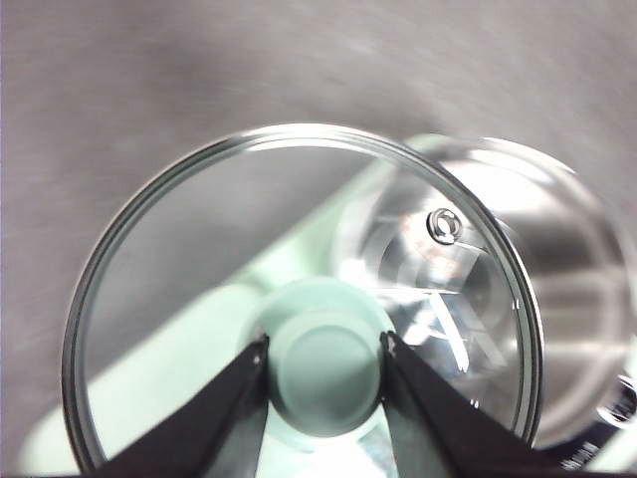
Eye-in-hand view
**Question:** Is the spot at (439, 391) nearer to the camera than the spot at (431, 103), or the other way round?
**Answer:** the spot at (439, 391)

**Question:** Is the spot at (400, 450) nearer to the camera than the spot at (408, 126), or the other way round?
**Answer:** the spot at (400, 450)

**Question:** Where along the depth axis is the spot at (451, 120), counting from the camera? A rough figure will do.
**Answer:** 39 cm

